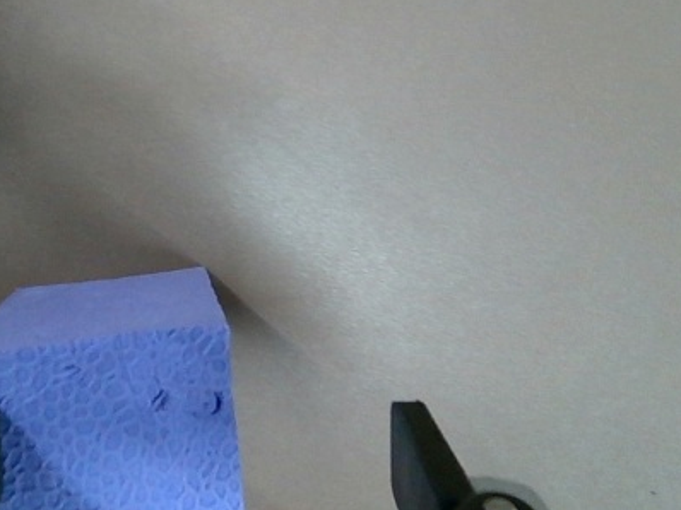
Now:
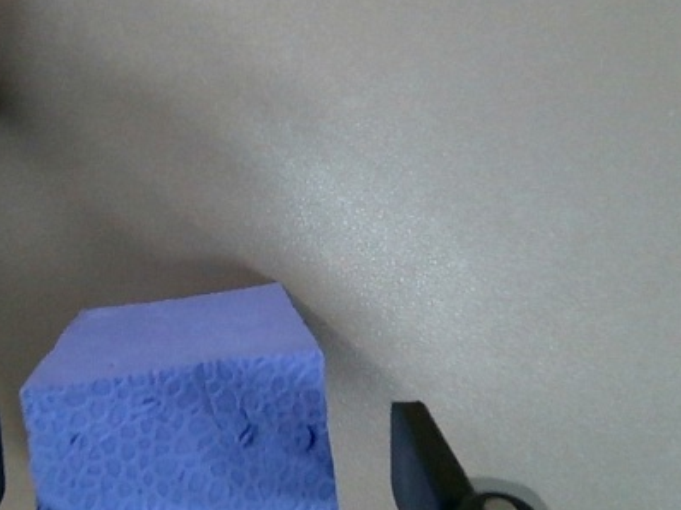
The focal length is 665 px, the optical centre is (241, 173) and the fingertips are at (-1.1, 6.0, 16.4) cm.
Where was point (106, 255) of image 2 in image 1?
[51, 239]
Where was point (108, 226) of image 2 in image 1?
[54, 212]
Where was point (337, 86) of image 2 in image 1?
[273, 88]
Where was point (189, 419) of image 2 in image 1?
[106, 385]
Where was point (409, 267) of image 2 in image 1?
[333, 258]
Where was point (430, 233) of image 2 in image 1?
[353, 227]
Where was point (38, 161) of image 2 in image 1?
out of view
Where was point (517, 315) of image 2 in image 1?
[430, 304]
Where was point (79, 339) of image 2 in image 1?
[11, 313]
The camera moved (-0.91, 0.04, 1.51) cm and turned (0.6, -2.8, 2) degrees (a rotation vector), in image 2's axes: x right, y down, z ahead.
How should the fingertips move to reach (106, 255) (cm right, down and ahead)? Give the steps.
In image 1: (51, 239)
Lens distortion: small, but there's too little parallax to triangulate reliably
Estimated depth ≈ 18.8 cm
Right of the camera = (x − centre x) × depth / focal length = (106 − 241) × 18.8 / 665 = -3.8 cm
Down from the camera = (y − centre y) × depth / focal length = (255 − 173) × 18.8 / 665 = 2.3 cm
Offset = (right, down, depth) − fingertips = (-3.8, 2.3, 18.8) − (-1.1, 6.0, 16.4) = (-2.7, -3.7, 2.4) cm
Between the fingers? no
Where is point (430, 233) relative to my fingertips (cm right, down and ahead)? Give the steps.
In image 1: (353, 227)
Lens distortion: small
Without the rotation = (353, 227) rotated by (-0.6, 2.8, -2) degrees = (389, 230)
Disparity in x = 389 − 430 = -41 px
Pixels from centre = 389 − 241 = 148 px
Depth = (focal length × move right − pixels from centre × move ahead) / disparity = (665 × (-0.91) − 148 × 1.51) / (-41) = (-605.15 − 223.48) / (-41) = -828.63 / (-41) = 20.2 cm
Right of the camera = (x − centre x) × depth / focal length = (430 − 241) × 20.2 / 665 = 5.7 cm
Down from the camera = (y − centre y) × depth / focal length = (233 − 173) × 20.2 / 665 = 1.8 cm
Offset = (right, down, depth) − fingertips = (5.7, 1.8, 20.2) − (-1.1, 6.0, 16.4) = (6.8, -4.2, 3.8) cm
Between the fingers? no
